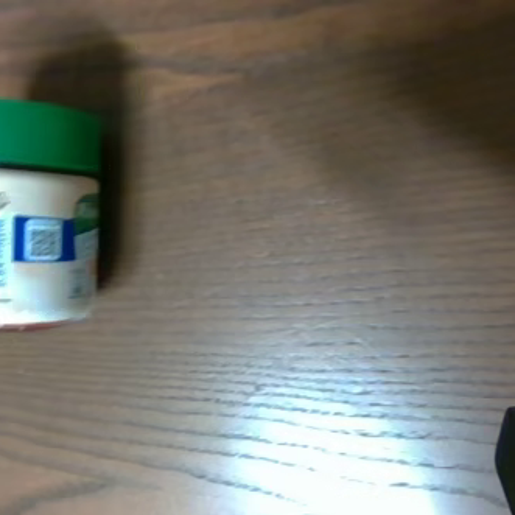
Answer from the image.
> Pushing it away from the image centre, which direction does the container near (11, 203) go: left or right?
left
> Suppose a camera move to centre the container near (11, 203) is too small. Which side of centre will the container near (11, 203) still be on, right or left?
left
